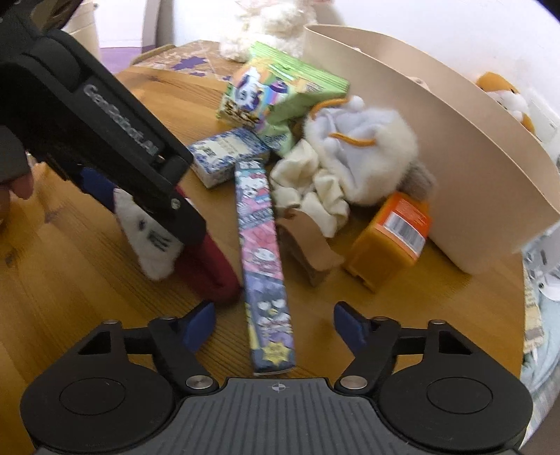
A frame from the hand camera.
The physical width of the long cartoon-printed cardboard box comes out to 2.4 cm.
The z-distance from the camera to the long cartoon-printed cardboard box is 15.9 cm.
